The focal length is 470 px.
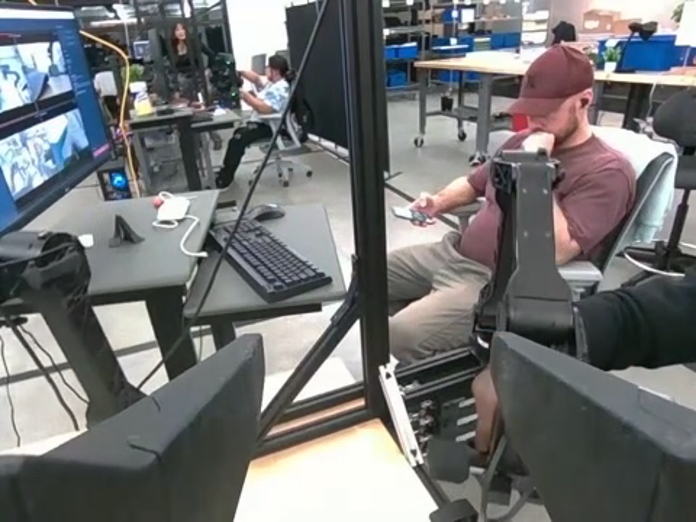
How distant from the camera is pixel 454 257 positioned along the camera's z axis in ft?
5.326

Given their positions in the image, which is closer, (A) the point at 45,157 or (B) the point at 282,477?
(B) the point at 282,477

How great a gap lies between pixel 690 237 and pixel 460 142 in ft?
8.970

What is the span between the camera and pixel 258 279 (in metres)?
1.033

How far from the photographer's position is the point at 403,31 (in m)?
5.444

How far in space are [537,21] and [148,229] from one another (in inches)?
202.37

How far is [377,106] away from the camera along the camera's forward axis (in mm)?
566

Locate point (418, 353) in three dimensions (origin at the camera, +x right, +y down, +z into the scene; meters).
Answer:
(0.200, 0.265, 1.356)

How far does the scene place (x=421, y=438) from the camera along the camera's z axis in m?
0.843

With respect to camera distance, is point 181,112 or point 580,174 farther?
point 181,112

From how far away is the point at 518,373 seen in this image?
0.093 meters

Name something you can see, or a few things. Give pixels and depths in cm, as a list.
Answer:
- seated person (598, 186): 130.3 cm

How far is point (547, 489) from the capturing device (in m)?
0.085

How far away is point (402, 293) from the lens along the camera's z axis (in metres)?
1.710

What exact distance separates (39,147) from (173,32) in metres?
3.039

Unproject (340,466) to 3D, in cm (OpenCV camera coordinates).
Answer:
(-1.2, 30.4, 69.2)

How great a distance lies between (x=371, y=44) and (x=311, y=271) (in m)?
0.598

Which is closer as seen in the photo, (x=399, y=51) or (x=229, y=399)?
(x=229, y=399)
